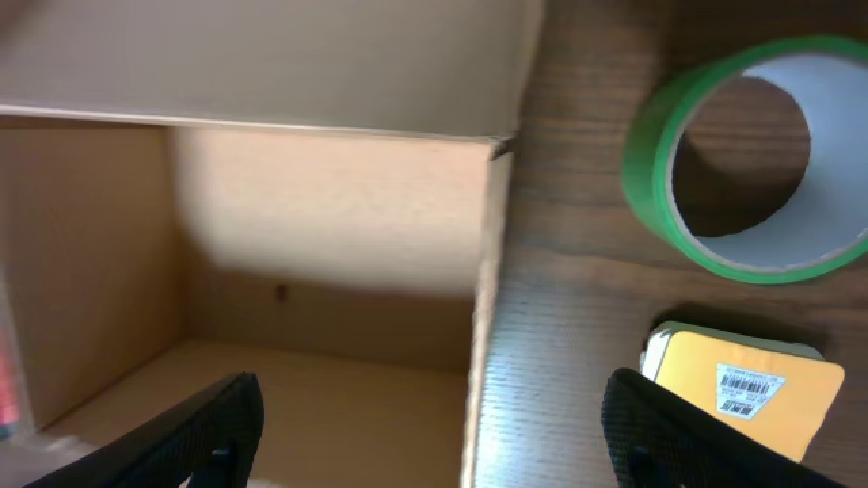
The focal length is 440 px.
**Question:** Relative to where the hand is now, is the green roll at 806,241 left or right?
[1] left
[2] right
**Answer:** [2] right

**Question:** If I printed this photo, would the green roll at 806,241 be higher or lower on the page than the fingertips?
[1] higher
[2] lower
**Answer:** [1] higher

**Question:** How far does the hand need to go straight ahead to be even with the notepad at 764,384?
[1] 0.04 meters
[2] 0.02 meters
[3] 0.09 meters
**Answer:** [3] 0.09 meters

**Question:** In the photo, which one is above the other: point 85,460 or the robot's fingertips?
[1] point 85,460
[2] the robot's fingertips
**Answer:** [2] the robot's fingertips

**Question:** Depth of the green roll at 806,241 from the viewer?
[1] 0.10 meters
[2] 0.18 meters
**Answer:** [2] 0.18 meters

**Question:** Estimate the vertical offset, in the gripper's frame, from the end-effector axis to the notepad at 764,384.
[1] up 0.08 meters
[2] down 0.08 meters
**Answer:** [2] down 0.08 meters

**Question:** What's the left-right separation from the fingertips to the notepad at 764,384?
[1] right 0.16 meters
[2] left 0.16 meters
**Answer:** [1] right 0.16 meters

